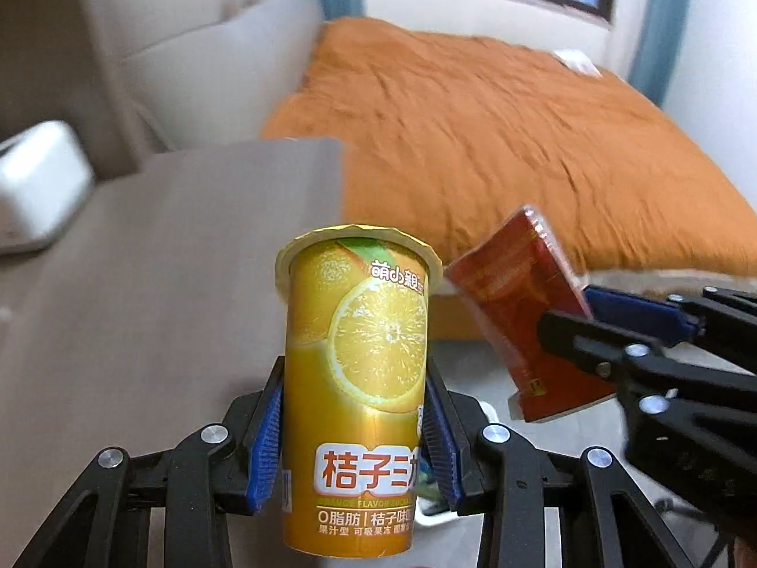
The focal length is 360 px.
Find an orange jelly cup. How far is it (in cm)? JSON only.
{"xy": [356, 388], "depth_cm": 8.4}
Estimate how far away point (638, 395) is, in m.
0.069
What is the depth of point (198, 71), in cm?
46.2
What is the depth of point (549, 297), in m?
0.127
